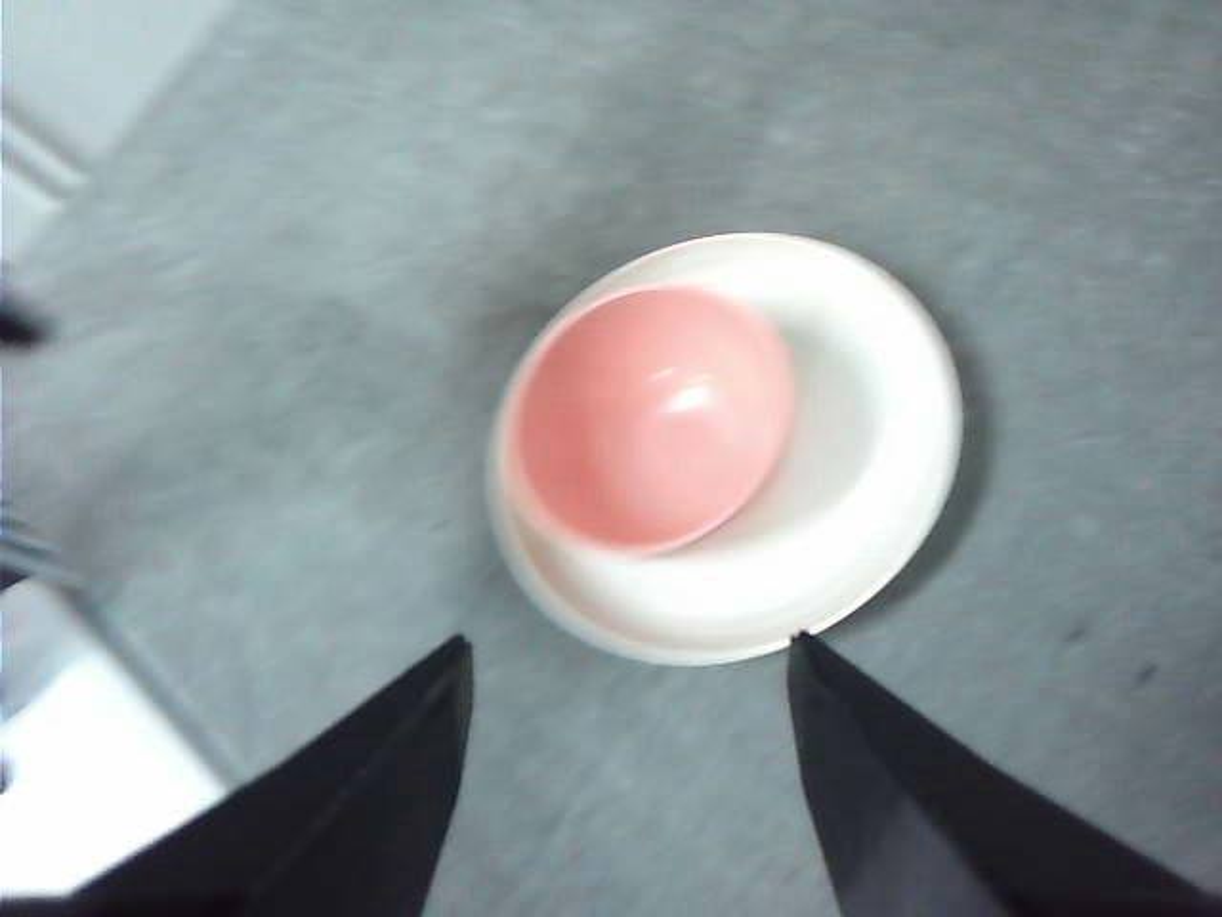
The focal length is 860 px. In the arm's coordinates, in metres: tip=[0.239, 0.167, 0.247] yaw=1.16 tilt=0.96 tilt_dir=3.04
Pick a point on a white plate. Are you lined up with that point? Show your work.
White plate: pixel (879, 461)
Going straight down, the gripper lands at: (878, 838)
Gap right in the image ≈ 0.022 m
Gap up in the image ≈ 0.138 m
Image right, in the arm's axes = (cos(yaw), sin(yaw)) = (cos(1.16), sin(1.16)) = (0.399, 0.917)
Image up, in the arm's axes = (-sin(yaw), cos(yaw)) = (-0.917, 0.399)
Move = gap right × image right + gap up × image up = 0.022 × (0.399, 0.917) + 0.138 × (-0.917, 0.399) = (-0.118, 0.075) m
Target = tip + move = (0.239, 0.167) + (-0.118, 0.075) = (0.121, 0.242) m
Length of the move = √((-0.118)² + 0.075²) = 0.140 m
Lined up (within 0.02 m)? 0.140 ≥ 0.02, so no
